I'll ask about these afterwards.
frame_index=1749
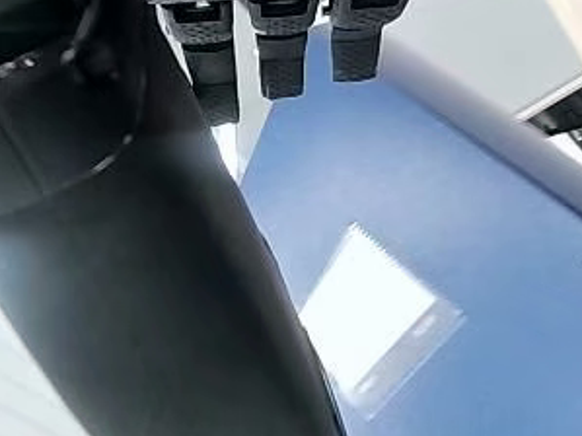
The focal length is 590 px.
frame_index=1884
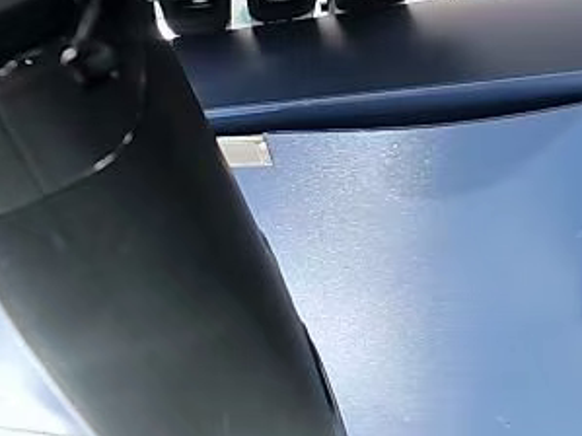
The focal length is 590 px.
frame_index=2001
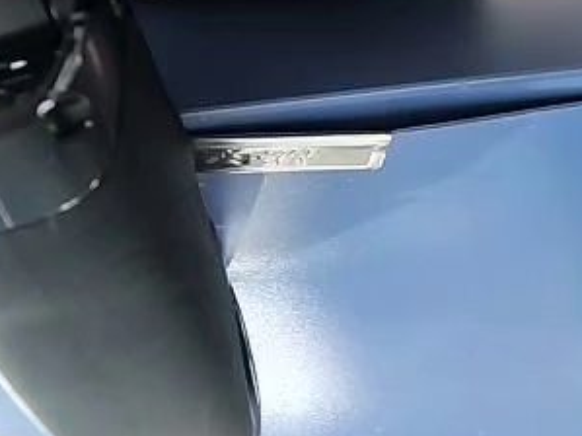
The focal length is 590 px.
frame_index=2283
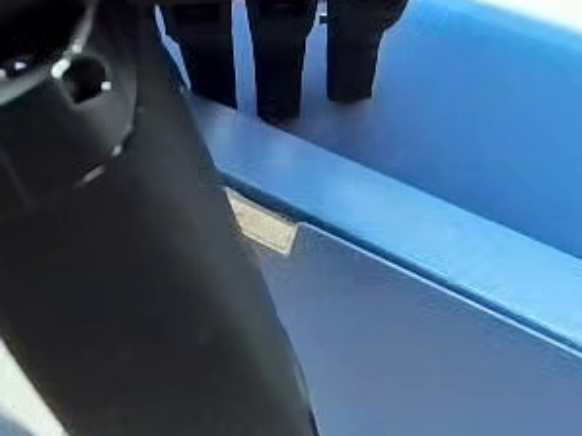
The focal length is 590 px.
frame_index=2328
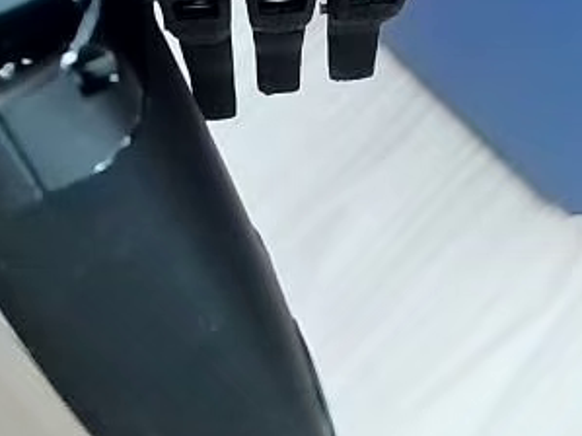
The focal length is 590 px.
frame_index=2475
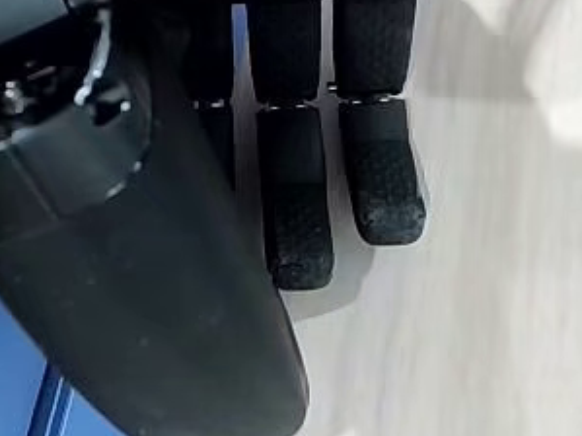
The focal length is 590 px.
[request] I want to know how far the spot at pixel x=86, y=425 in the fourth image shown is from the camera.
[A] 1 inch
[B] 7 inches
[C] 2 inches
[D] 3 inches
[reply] D
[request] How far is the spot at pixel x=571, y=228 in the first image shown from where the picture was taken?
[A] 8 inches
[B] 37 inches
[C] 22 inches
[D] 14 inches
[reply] A
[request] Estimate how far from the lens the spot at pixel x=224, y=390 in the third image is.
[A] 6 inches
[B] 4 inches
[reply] B
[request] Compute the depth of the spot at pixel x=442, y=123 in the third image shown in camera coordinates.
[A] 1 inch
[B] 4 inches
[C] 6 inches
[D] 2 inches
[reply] B
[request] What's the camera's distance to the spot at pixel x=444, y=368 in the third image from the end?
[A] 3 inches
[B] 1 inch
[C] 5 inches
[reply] C
